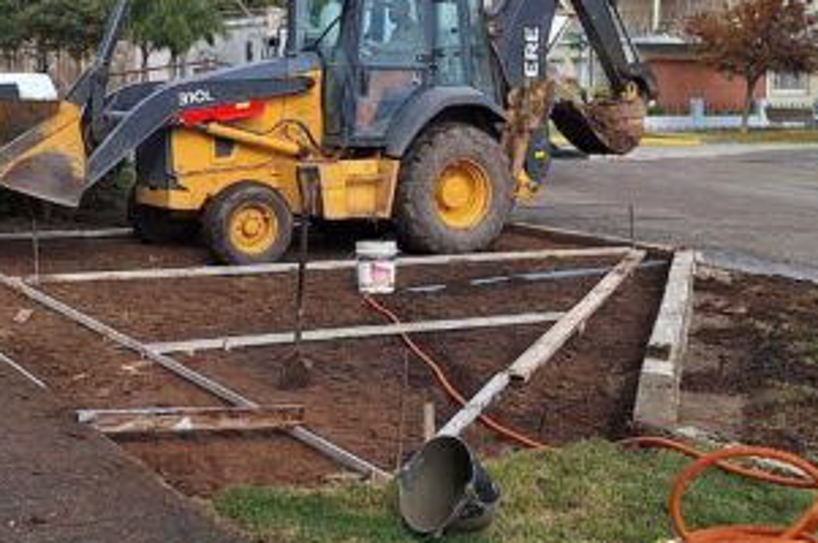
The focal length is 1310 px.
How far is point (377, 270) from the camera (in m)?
7.617
